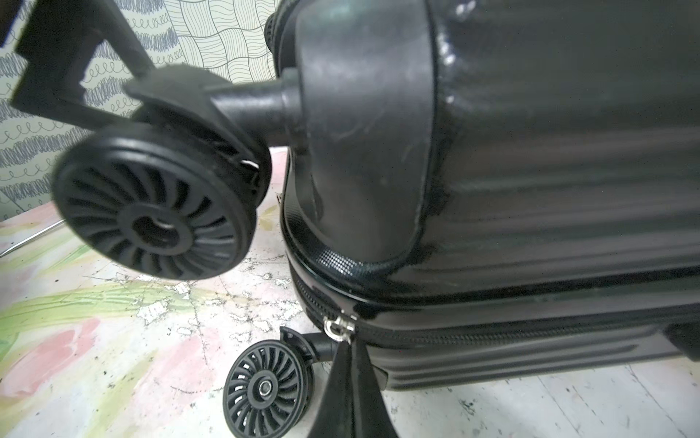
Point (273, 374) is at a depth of 16.1 centimeters.
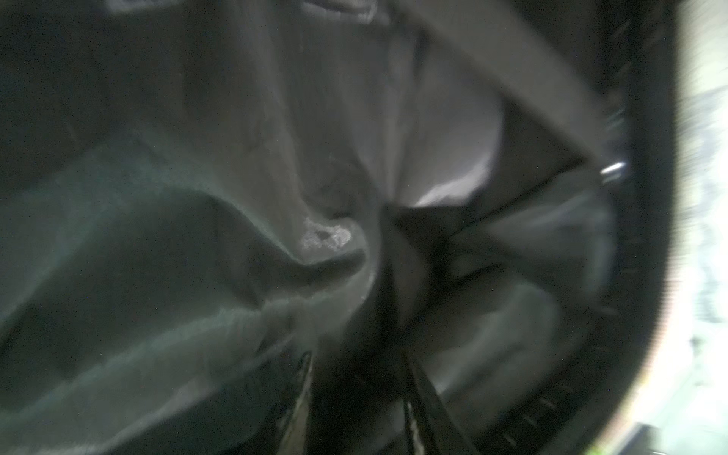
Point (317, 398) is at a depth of 13.7 centimeters.
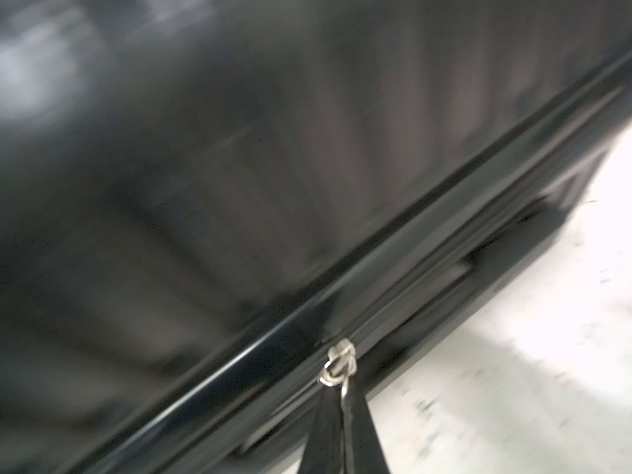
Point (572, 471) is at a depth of 13.7 centimeters.
